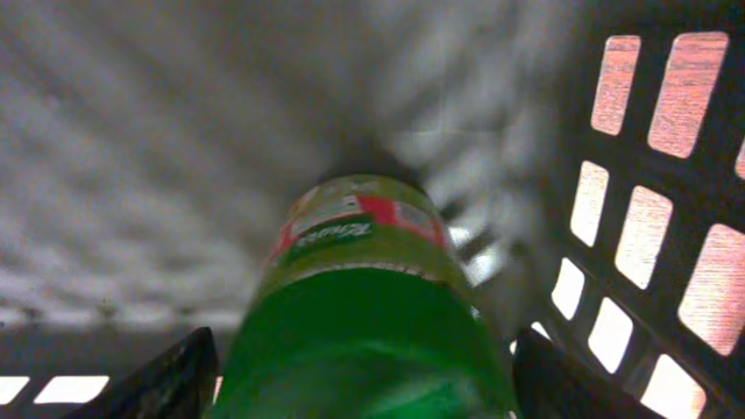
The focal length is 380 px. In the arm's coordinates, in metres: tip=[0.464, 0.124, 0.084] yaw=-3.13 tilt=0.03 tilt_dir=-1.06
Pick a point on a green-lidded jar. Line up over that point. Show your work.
Green-lidded jar: pixel (361, 268)
Spot straight below the gripper: (372, 234)
Offset right in the image ≈ -0.002 m
Offset up in the image ≈ 0.023 m, ignoring height (the point only appears below the landing spot because of the viewpoint)
Image right, in the arm's axes = (cos(yaw), sin(yaw)) = (cos(-3.13), sin(-3.13)) = (-1.000, -0.012)
Image up, in the arm's axes = (-sin(yaw), cos(yaw)) = (0.012, -1.000)
Move = offset right · image right + offset up · image up = -0.002 · (-1.000, -0.012) + 0.023 · (0.012, -1.000) = (0.002, -0.023) m
Target = tip + move = (0.464, 0.124) + (0.002, -0.023) = (0.466, 0.101) m
Length of the move = √(0.002² + (-0.023)²) = 0.023 m
Lined up already (within 0.02 m)? 0.023 ≥ 0.02, so no
